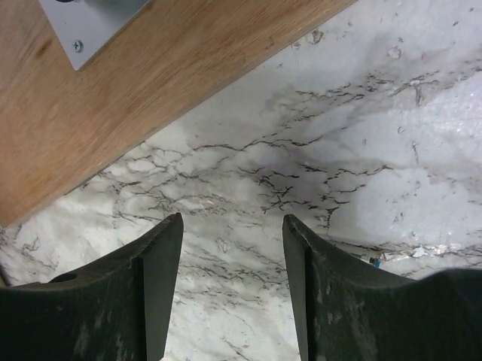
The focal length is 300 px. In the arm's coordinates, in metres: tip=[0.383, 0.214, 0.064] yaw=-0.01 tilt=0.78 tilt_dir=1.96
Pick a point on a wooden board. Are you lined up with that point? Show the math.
Wooden board: pixel (69, 120)
Going straight down, the gripper lands at: (261, 200)
Error right in the picture ≈ -0.147 m
Error up in the picture ≈ 0.056 m
Picture right, in the arm's axes = (cos(yaw), sin(yaw)) = (cos(-0.01), sin(-0.01)) = (1.000, -0.010)
Picture up, in the arm's axes = (-sin(yaw), cos(yaw)) = (0.010, 1.000)
Move = error right × picture right + error up × picture up = -0.147 × (1.000, -0.010) + 0.056 × (0.010, 1.000) = (-0.146, 0.057) m
Goal = tip + move = (0.383, 0.214) + (-0.146, 0.057) = (0.237, 0.271) m
Distance to move = √((-0.146)² + 0.057²) = 0.157 m
Lined up (within 0.02 m)? 0.157 ≥ 0.02, so no
